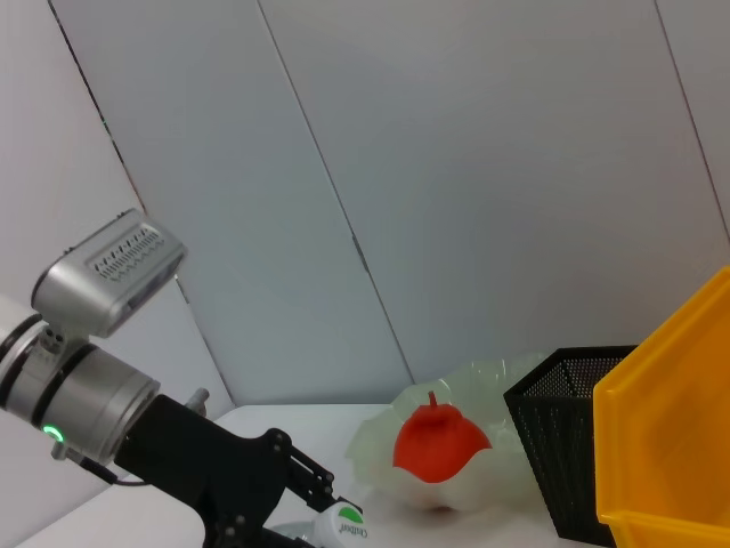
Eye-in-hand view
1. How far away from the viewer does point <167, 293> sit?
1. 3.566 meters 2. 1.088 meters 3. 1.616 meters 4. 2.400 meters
2
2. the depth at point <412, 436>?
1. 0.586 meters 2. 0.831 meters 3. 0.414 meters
1
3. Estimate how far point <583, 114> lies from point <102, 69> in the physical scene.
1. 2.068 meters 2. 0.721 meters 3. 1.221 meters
2
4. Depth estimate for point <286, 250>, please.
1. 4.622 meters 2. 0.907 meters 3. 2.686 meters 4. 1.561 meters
2
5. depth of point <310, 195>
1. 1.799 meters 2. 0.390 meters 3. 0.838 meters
3
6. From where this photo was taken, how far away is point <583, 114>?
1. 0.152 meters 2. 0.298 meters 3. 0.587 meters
3
